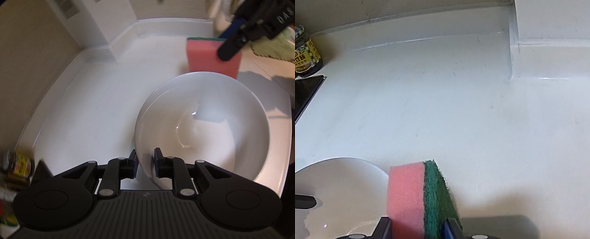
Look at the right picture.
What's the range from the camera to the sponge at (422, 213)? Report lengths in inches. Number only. 4.9
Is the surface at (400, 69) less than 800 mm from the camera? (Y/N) Y
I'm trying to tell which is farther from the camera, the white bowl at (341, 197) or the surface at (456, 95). surface at (456, 95)
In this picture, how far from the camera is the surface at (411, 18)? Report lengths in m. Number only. 0.527
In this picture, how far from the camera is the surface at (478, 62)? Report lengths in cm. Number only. 43.3
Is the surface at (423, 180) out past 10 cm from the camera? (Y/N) Y
